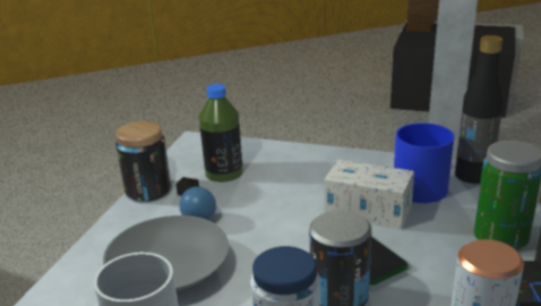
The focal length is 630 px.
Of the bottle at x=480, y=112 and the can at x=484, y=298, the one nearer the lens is the can.
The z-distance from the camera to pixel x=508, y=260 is 66 cm.
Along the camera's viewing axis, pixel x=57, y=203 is 232 cm out.
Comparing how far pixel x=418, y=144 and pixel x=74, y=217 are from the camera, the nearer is pixel x=418, y=144.
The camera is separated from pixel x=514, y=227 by 84 cm.
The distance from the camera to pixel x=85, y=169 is 255 cm.
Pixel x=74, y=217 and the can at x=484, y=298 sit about 184 cm from each other.
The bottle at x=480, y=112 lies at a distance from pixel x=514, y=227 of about 21 cm.
